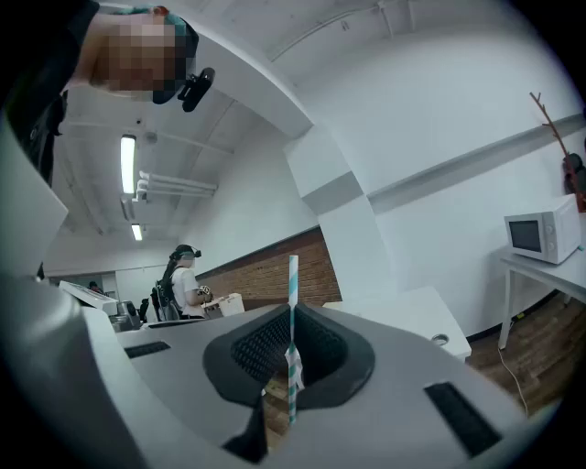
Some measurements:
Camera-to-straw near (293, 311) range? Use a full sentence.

Along the camera's viewing axis, the straw near (293, 311) is 0.3 feet out.

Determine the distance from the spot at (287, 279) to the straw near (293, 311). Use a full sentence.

The straight-line distance between the spot at (287, 279) and the straw near (293, 311) is 4.9 feet.

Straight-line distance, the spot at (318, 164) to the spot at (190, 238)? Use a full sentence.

The 3D distance between the spot at (318, 164) and the spot at (190, 238) comes to 12.5 feet.

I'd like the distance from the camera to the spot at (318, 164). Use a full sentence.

The estimated depth of the spot at (318, 164) from the camera is 3.0 feet.

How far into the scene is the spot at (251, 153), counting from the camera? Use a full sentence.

In camera coordinates, the spot at (251, 153) has a depth of 5.5 feet.

